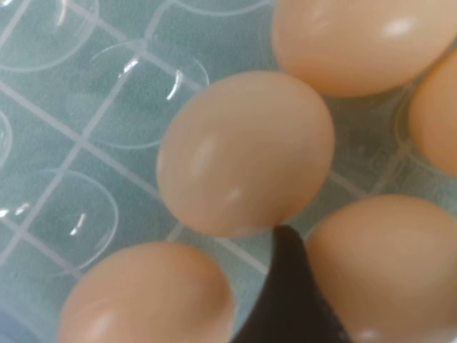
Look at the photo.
**Question:** How wide must the gripper open to fit around the egg at [245, 156], in cm? Round it. Leave out the unit.
**Answer:** 5

**Question:** depth from camera for the egg at [245, 156]
Give it in cm. Round it. Leave out the unit.
**Answer:** 11

